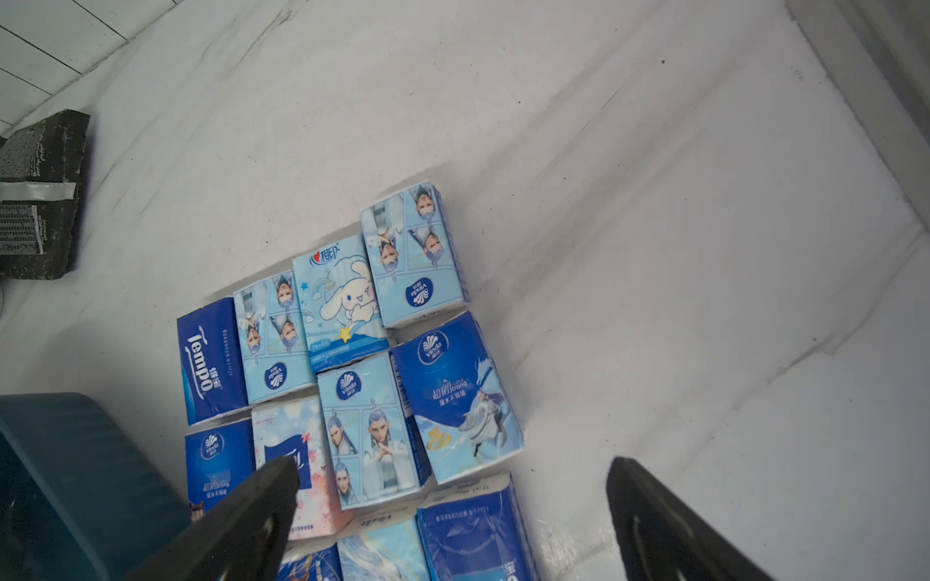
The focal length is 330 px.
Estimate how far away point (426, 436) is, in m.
0.180
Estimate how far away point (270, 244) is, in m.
0.259
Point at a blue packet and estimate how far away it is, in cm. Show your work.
Pixel: (408, 240)
Edge pixels: (393, 194), (427, 316)
Apparent size = √((427 − 393)² + (316 − 194)²) = 127 px
True size ≈ 7.5 cm
Distance = focal length × true size ÷ apparent size = 330 × 7.5 ÷ 127 = 19.5 cm
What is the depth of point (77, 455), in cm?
23.0
